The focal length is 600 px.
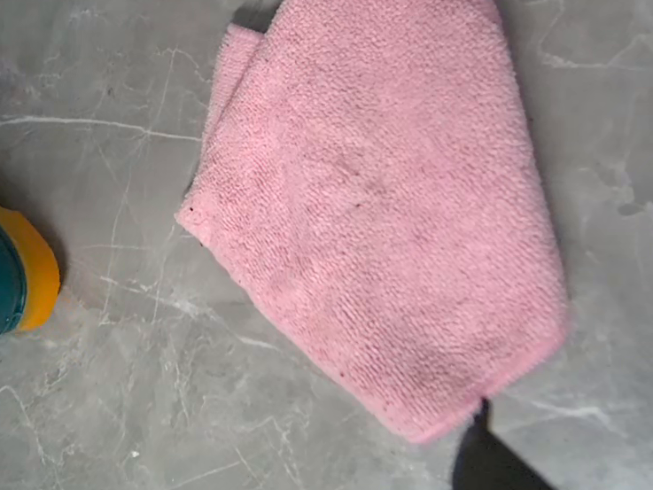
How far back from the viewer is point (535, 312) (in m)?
0.255

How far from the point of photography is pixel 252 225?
291 mm

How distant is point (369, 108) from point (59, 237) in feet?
0.775

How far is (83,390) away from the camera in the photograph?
39.5 cm

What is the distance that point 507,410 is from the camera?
28.6cm

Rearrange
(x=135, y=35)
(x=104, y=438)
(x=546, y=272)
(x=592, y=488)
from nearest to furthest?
(x=546, y=272)
(x=592, y=488)
(x=135, y=35)
(x=104, y=438)

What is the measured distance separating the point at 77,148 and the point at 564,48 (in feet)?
0.885

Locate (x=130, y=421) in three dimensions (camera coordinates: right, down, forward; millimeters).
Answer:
(-123, 103, 380)

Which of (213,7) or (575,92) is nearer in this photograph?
(575,92)

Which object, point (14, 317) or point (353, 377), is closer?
point (353, 377)

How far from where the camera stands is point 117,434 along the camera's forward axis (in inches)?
15.20

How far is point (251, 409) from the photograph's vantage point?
34.0cm

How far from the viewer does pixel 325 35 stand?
251 millimetres

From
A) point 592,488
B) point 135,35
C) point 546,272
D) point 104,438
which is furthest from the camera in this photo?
point 104,438

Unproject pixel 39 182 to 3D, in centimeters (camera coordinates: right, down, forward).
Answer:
(-19.7, -3.8, 38.2)

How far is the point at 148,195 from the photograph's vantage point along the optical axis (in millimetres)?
345

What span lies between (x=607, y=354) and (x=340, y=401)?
0.364 ft

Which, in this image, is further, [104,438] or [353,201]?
[104,438]

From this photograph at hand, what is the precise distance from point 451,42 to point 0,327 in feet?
0.990

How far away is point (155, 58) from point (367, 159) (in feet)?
0.466

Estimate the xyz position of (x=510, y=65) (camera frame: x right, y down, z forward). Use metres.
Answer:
(0.064, -0.063, 0.240)

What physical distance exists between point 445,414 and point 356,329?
0.042 m

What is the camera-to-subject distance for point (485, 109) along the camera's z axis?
0.243 m
